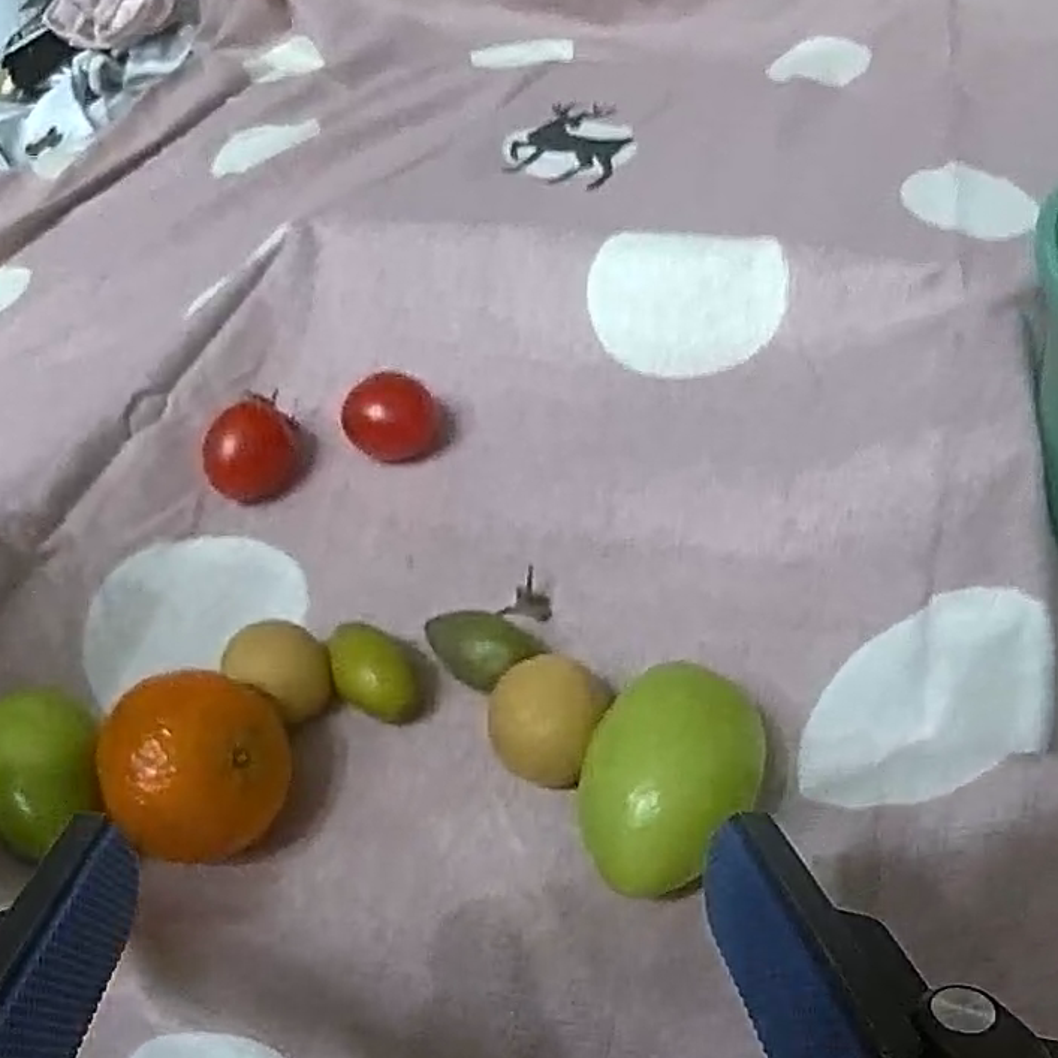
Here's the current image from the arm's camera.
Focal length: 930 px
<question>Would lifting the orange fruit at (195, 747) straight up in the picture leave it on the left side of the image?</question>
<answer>yes</answer>
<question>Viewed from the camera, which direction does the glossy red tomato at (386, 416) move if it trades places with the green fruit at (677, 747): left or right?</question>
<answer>right</answer>
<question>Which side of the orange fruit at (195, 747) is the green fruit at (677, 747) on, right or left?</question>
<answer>right</answer>
